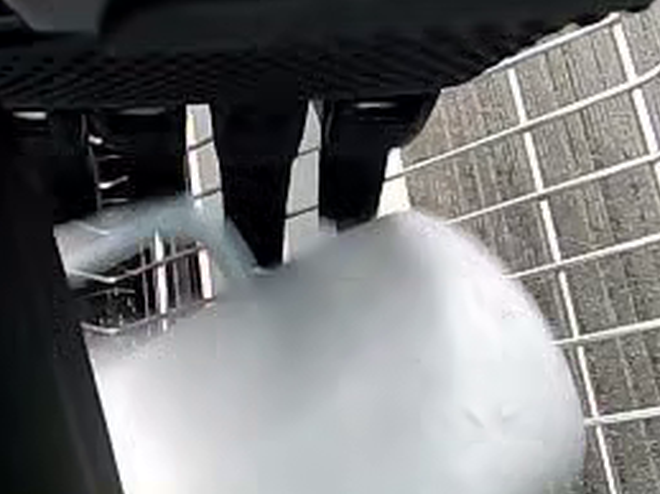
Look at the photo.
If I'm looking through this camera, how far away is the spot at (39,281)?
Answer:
Approx. 61 millimeters.
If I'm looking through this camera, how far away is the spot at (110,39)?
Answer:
Approx. 64 millimeters.
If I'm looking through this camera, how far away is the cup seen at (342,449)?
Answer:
Approx. 142 millimeters.
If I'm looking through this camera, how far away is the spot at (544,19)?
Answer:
Approx. 69 millimeters.
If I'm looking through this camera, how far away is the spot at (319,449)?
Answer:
Approx. 141 millimeters.
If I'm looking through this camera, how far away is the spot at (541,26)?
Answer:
Approx. 71 millimeters.
